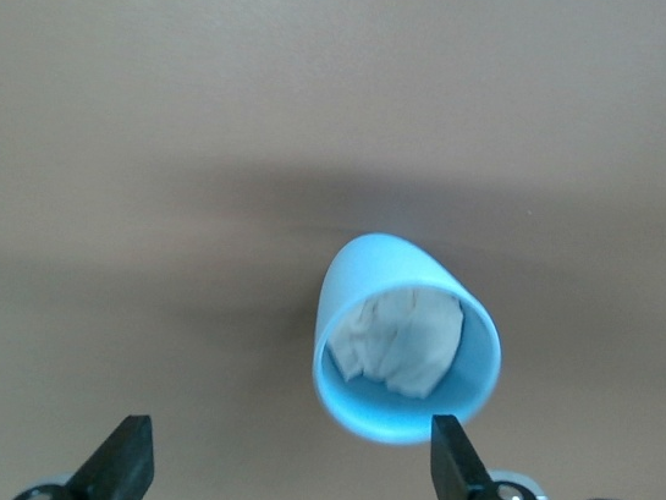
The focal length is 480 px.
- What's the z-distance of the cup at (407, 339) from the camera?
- approx. 249 mm
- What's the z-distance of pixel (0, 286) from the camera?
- approx. 294 mm
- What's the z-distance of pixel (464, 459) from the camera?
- approx. 121 mm
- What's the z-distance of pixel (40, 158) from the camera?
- approx. 270 mm
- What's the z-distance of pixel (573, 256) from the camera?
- approx. 313 mm
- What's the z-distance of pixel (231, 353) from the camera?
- approx. 320 mm
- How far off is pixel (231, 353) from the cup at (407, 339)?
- approx. 131 mm
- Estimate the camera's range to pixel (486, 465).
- approx. 366 mm
